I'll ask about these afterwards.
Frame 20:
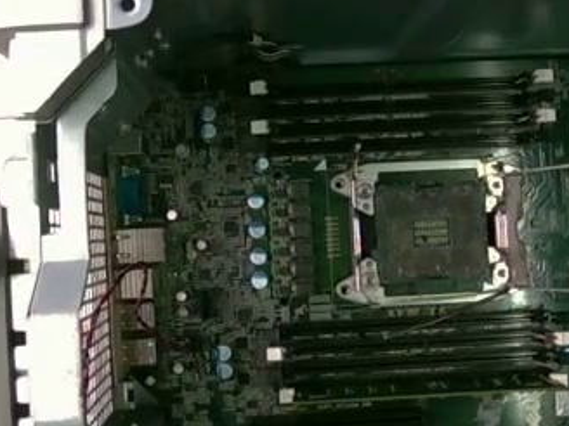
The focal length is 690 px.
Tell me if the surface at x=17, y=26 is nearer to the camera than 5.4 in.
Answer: no
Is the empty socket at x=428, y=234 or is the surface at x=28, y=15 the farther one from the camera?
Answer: The empty socket at x=428, y=234, it's more distant.
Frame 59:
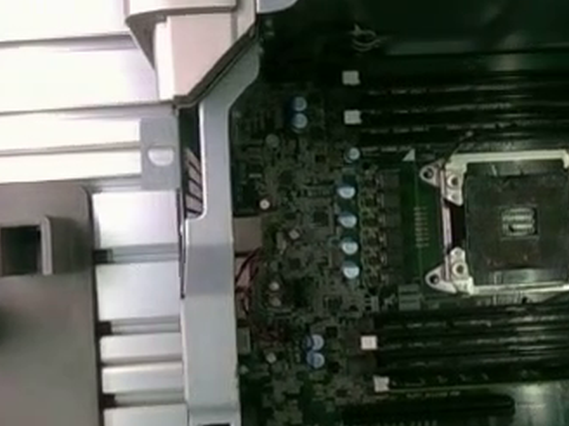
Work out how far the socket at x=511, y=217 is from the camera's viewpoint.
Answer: I'd say 14.4 in.
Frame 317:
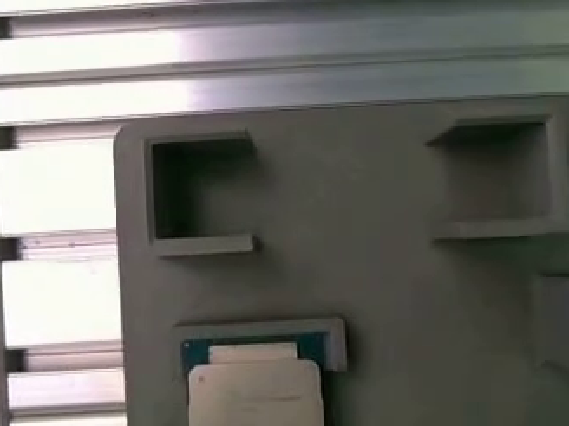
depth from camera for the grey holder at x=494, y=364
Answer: 9.4 in.
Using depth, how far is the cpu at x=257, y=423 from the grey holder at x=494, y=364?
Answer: My estimate is 3.3 in.
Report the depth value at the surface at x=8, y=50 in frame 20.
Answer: Depth: 9.0 in.
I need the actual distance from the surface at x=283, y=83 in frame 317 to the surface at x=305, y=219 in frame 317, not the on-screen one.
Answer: It comes to 2.0 in.
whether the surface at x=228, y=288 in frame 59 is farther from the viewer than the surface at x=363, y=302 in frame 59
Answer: no
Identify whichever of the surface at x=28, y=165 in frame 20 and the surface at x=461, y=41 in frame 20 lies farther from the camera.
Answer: My answer is the surface at x=461, y=41 in frame 20.
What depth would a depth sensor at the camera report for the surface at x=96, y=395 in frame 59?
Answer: It's roughly 14.6 in from the lens.
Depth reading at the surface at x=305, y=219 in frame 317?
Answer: About 9.4 in from the camera.
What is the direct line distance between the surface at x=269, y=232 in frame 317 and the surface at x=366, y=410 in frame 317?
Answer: 2.7 in or so.
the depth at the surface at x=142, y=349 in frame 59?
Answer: It's roughly 14.8 in from the lens.
